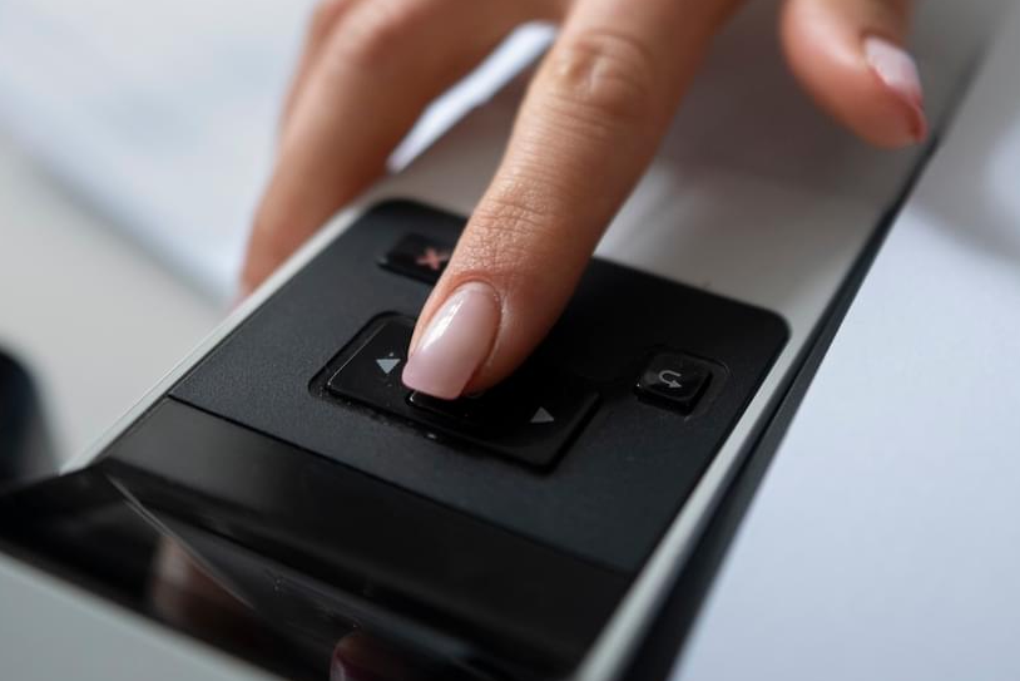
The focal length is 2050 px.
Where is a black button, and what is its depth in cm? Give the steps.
Location: (470, 420)
Edges: (337, 369), (578, 429)
Size in the image = sqrt((578 - 337)^2 + (429 - 369)^2) = 248 px
Actual size ≈ 3.0 cm
Depth = focal length * actual size / size in the image = 2050 * 3.0 / 248 = 24.8 cm
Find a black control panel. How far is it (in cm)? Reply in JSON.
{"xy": [402, 479], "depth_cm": 23.6}
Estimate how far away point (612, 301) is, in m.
0.26
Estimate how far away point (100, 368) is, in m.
0.35
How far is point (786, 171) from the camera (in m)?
0.29
